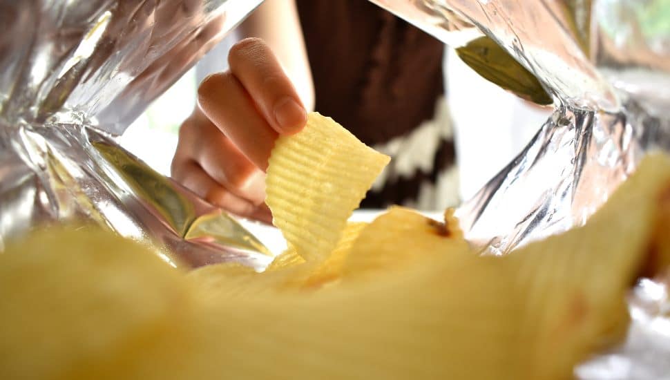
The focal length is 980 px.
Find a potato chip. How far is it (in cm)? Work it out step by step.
Position in the image: (319, 184)
Edge pixels: (298, 253), (337, 124)
Apparent size = sqrt((337 - 298)^2 + (253 - 124)^2) = 135 px
Real size: about 4.8 cm
Depth = focal length * real size / apparent size = 980 * 4.8 / 135 = 34.8 cm
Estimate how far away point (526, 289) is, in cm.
25.2
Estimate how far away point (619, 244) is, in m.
0.25
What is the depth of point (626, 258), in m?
0.25
